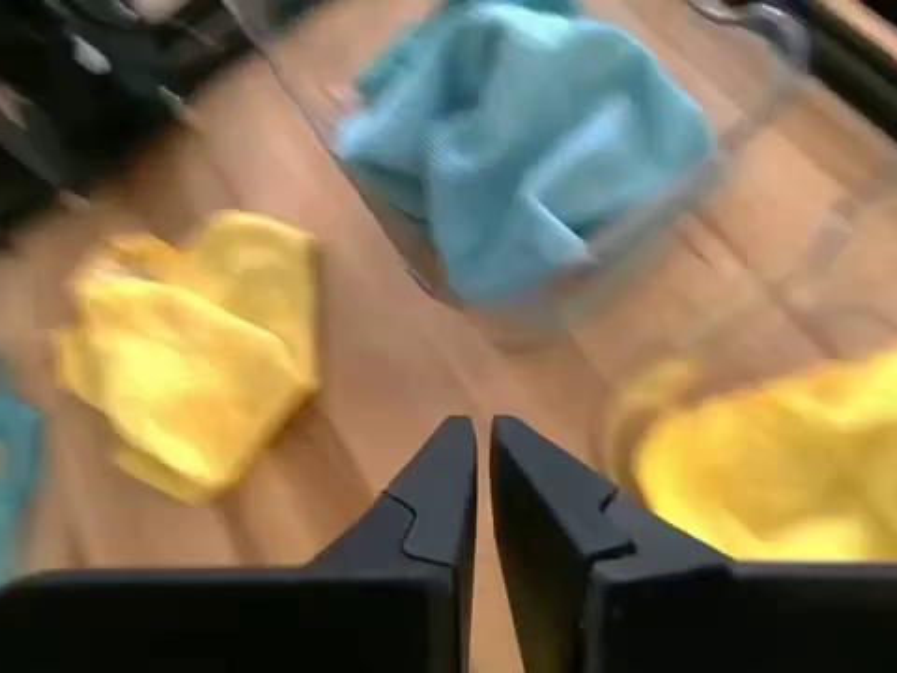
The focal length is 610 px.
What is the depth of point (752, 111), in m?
0.33
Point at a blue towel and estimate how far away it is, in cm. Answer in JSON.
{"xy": [524, 131], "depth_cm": 25.3}
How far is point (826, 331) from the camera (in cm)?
28.5
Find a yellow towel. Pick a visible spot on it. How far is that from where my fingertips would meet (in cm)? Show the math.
Where the fingertips would meet: pixel (489, 442), depth ≈ 10.9 cm
Yellow towel: pixel (187, 348), depth ≈ 35.2 cm
Ahead = object depth - fingertip depth = 35.2 - 10.9 = 24.3 cm
Right of the fingertips ≈ -15.2 cm
Down from the fingertips ≈ -1.3 cm
Straight-line distance = √(ahead² + right² + down²) = √(24.3² + (-15.2)² + (-1.3)²) = 28.7 cm
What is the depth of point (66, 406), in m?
0.40
